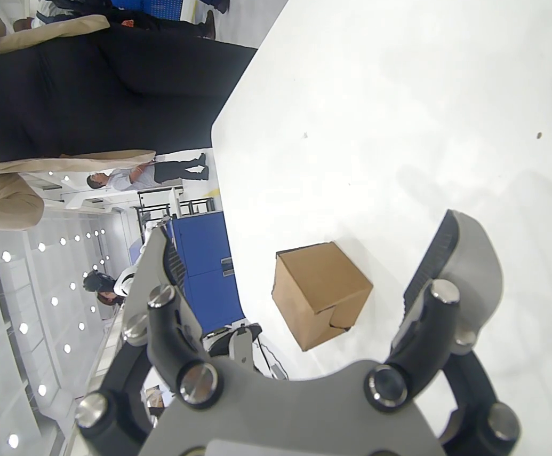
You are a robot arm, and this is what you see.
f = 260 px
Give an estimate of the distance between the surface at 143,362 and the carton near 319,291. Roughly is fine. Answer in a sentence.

A straight line from the surface at 143,362 to the carton near 319,291 would be 21 cm long.

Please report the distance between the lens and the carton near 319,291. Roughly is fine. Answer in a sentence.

From where the picture was taken, the carton near 319,291 is about 27 cm away.

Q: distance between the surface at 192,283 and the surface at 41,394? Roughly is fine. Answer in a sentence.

Measured point to point, the surface at 192,283 and the surface at 41,394 are 520 cm apart.

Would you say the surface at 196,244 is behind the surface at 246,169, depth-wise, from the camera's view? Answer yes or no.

Yes.

